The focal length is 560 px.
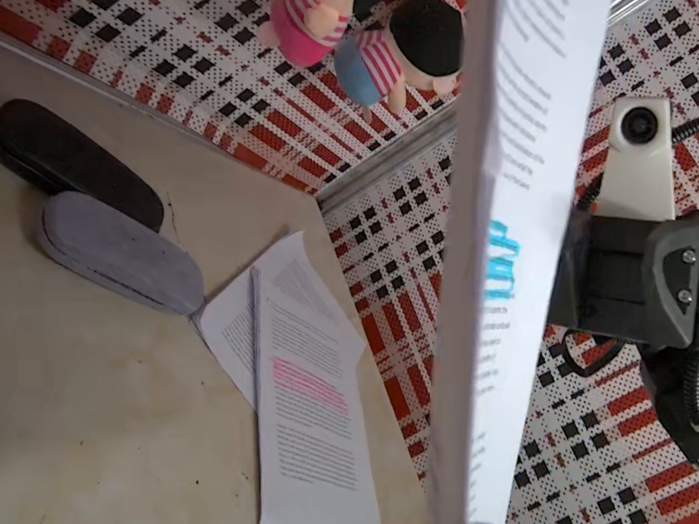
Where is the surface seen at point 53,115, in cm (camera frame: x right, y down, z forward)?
(-25.7, -12.5, 55.7)

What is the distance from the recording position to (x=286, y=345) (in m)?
0.741

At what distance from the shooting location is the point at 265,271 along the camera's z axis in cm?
77.7

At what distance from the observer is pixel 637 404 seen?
78.0cm

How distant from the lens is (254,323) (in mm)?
709

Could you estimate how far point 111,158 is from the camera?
1.942 ft

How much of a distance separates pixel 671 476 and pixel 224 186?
2.420 ft

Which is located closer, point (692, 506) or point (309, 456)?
point (309, 456)

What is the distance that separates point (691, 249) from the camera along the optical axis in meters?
0.273

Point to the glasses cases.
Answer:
(116,257)

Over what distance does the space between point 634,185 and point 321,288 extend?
2.030ft

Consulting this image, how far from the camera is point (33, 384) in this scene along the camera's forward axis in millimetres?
462

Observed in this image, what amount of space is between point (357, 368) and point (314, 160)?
1.162ft

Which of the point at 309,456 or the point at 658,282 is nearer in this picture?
the point at 658,282

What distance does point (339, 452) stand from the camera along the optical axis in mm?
726

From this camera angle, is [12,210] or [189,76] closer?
[12,210]

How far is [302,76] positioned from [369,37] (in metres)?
0.153

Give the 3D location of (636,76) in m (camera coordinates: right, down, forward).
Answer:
(0.474, -0.288, 0.846)
